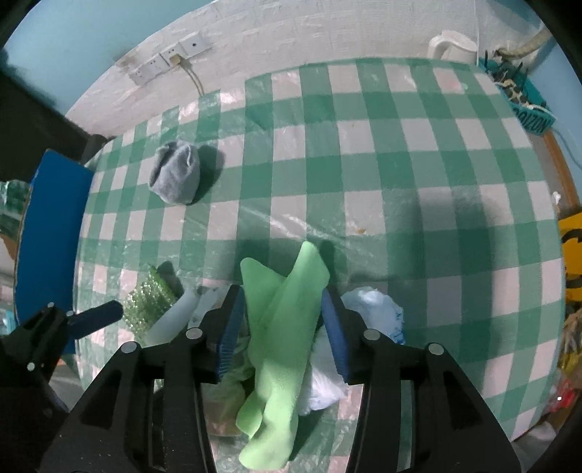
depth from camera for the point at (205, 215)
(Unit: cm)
around 20.3 centimeters

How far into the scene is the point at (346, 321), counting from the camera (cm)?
around 8.9 centimeters

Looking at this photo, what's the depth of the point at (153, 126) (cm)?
around 24.0 centimeters

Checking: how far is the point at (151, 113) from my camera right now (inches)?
around 30.5 inches

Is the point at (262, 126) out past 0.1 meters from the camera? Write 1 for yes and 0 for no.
1

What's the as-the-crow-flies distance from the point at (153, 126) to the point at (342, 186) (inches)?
around 10.0 inches

